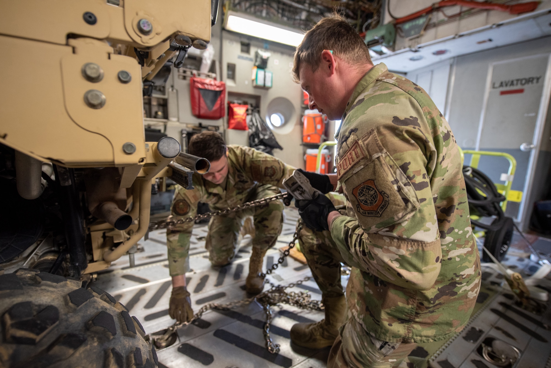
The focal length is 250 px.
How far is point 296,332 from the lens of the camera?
1.45 meters

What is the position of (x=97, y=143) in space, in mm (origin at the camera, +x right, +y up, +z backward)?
(-401, 90, -563)

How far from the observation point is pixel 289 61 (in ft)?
17.4

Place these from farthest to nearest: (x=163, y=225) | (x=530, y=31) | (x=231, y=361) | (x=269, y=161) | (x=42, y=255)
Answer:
(x=530, y=31) > (x=269, y=161) > (x=163, y=225) > (x=231, y=361) > (x=42, y=255)

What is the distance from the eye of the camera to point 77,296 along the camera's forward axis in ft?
1.97

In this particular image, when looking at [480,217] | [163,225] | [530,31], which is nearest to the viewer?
[163,225]

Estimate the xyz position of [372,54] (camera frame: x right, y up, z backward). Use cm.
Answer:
(176, 233, -452)

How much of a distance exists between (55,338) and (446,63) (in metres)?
6.06

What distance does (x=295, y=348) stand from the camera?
1.43 metres

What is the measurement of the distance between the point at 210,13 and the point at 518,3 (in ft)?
13.6

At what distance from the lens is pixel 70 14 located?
523mm

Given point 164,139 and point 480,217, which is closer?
point 164,139

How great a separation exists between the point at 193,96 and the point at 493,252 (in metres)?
4.48

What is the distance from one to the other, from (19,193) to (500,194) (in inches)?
135

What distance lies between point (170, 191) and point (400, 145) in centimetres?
388

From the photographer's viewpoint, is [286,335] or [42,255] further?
[286,335]

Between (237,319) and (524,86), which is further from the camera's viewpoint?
(524,86)

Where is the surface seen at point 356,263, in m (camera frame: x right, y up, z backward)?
(0.33, -0.32, -1.01)

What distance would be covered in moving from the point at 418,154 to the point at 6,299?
3.43ft

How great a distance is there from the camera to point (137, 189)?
1.10 m

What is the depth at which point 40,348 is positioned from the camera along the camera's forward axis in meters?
0.48

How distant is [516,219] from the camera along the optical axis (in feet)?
12.8

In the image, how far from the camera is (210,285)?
2029 mm
